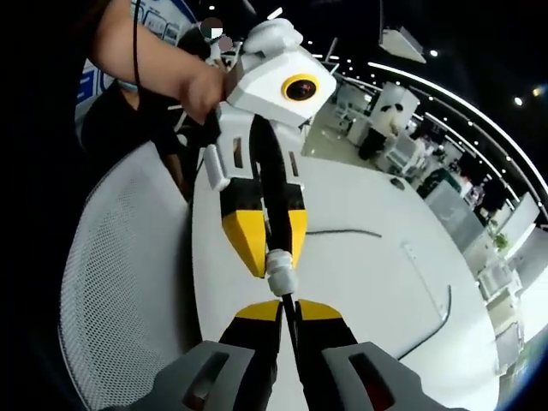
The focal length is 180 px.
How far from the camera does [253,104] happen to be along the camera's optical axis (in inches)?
4.27

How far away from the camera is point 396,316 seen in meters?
0.30

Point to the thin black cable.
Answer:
[291, 310]

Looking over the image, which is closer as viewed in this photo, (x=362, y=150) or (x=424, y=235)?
(x=424, y=235)

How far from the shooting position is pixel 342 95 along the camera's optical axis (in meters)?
4.29

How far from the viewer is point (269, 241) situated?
0.459 ft

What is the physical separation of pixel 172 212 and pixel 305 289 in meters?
0.29

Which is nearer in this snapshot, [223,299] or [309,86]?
[309,86]

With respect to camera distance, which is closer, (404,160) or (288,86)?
(288,86)

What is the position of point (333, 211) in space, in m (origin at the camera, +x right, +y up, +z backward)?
(0.143, 0.006, -0.491)

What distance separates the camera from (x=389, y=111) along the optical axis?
2464 mm

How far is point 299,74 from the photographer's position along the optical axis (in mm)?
89

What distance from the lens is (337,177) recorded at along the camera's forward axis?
647mm

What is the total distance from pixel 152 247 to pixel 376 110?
555.4cm

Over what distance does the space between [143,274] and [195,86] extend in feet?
0.79

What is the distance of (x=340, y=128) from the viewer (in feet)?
14.13

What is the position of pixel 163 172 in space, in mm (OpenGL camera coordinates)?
(-223, 76, -280)

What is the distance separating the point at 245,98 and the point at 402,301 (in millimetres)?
484
